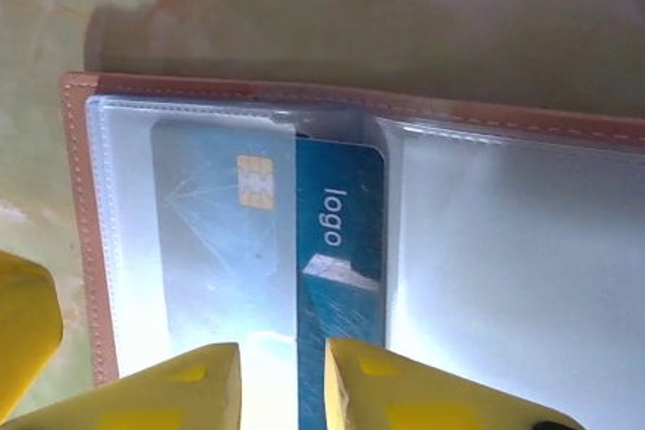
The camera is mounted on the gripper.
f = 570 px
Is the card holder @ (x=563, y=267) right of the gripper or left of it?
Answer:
Right, judging by the image.
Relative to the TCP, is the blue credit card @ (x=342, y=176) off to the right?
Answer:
Yes
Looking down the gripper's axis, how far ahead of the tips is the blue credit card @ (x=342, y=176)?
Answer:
2.4 centimetres ahead.
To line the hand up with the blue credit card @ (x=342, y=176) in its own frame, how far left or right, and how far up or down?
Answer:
The gripper should go 1.1 centimetres right and 2.2 centimetres up.
